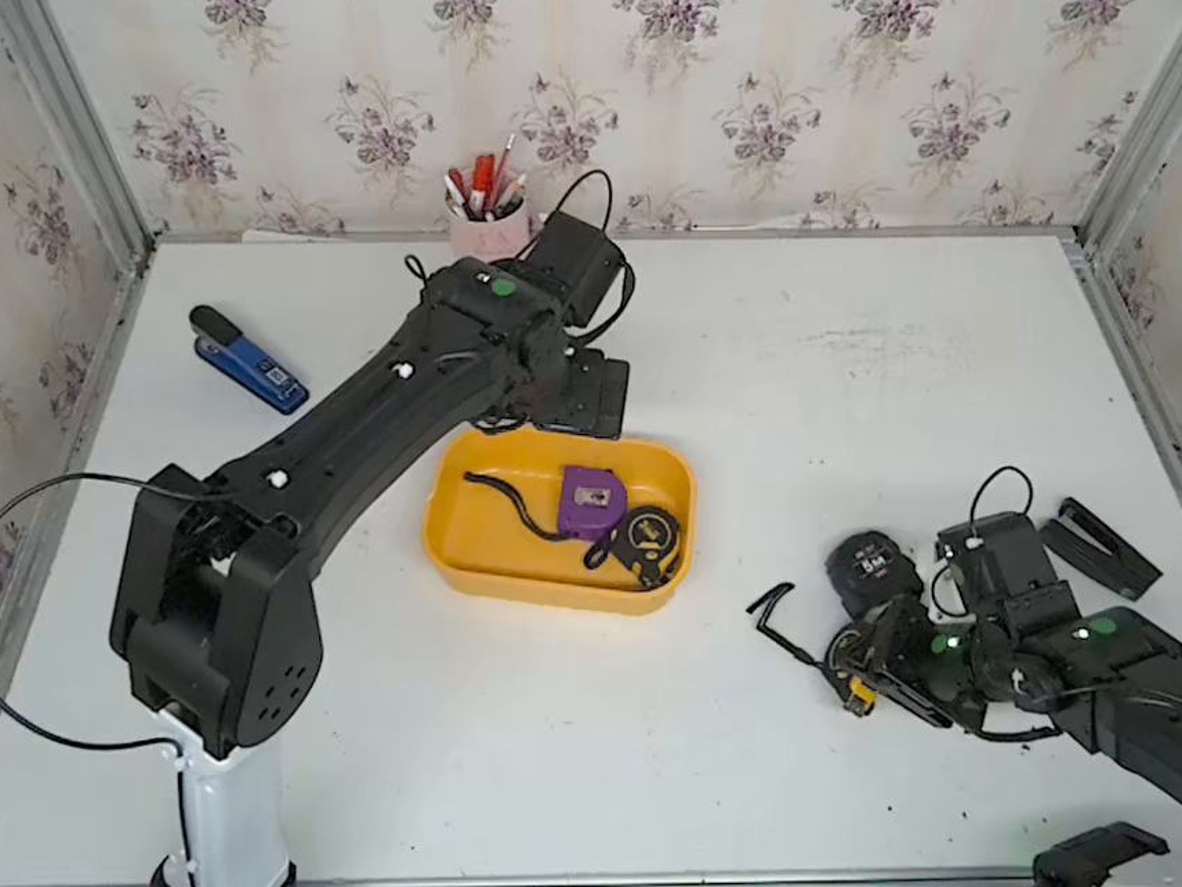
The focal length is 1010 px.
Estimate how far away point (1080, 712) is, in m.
0.600
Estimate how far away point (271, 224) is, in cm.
124.9
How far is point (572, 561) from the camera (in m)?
0.951
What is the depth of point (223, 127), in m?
1.150
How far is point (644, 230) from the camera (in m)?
1.269
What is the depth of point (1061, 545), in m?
0.958
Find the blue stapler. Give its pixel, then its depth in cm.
(227, 350), 107.7 cm
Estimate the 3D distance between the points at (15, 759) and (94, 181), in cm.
62.4
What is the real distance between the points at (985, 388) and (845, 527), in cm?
25.7
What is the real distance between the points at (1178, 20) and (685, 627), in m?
0.806
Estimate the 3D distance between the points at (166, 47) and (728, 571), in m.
0.792
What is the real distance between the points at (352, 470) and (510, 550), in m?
0.464
